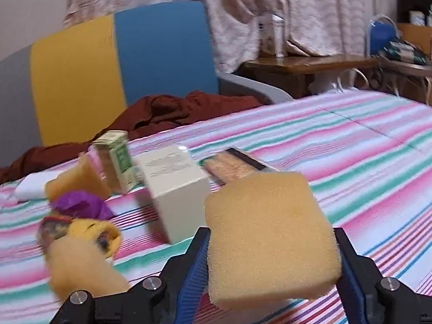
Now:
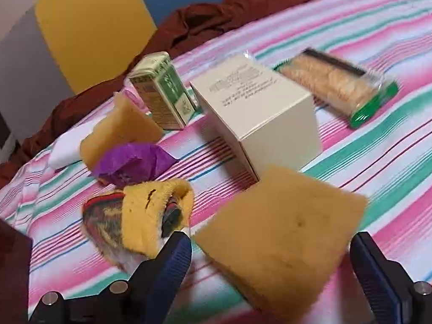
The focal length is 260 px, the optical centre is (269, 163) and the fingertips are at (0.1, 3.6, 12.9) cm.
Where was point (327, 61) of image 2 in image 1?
[241, 157]
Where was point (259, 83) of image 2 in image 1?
[179, 165]
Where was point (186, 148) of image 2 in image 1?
[124, 208]
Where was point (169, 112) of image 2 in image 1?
[116, 179]
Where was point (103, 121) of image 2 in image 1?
[67, 171]
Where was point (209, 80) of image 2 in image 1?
[148, 158]
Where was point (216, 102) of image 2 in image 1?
[148, 174]
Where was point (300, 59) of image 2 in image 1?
[221, 155]
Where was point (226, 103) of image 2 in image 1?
[153, 175]
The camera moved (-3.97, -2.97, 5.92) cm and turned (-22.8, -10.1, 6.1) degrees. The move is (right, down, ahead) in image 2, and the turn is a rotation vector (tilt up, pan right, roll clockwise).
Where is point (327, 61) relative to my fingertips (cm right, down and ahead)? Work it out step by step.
Same point in image 1: (241, 157)
Lens distortion: too large to triangulate
Depth ≈ 21.7 cm
Right of the camera ≈ 5.3 cm
Down from the camera ≈ -9.2 cm
From the fingertips = (right, down, depth) - fingertips = (5.3, -9.2, 21.7) - (0.1, 3.6, 12.9) = (5.2, -12.8, 8.8) cm
Is that point where the fingertips would close? no
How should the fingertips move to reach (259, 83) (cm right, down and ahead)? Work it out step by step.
Same point in image 1: (179, 165)
Lens distortion: too large to triangulate
Depth ≈ 16.2 cm
Right of the camera ≈ -0.6 cm
Down from the camera ≈ -5.2 cm
From the fingertips = (right, down, depth) - fingertips = (-0.6, -5.2, 16.2) - (0.1, 3.6, 12.9) = (-0.7, -8.8, 3.3) cm
Is that point where the fingertips would close? no
